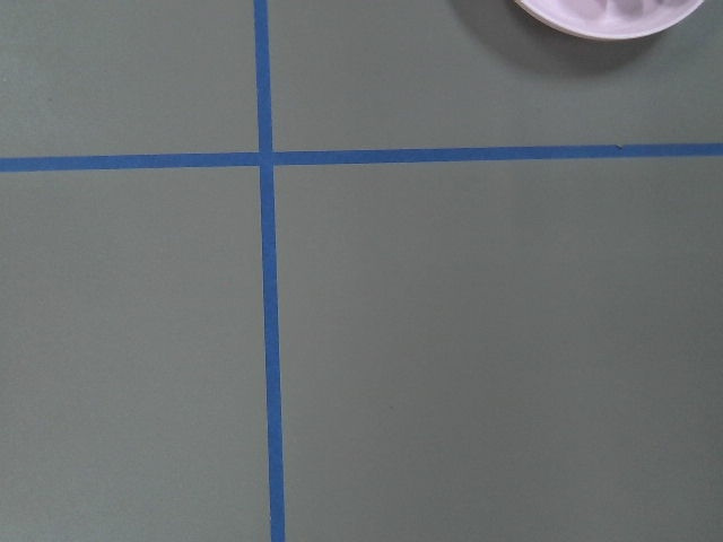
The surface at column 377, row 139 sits 39.0 cm from the camera.
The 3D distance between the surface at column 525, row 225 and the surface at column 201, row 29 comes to 28.0 cm.
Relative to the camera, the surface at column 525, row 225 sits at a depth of 39.4 cm.
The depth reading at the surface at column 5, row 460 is 36.1 cm.
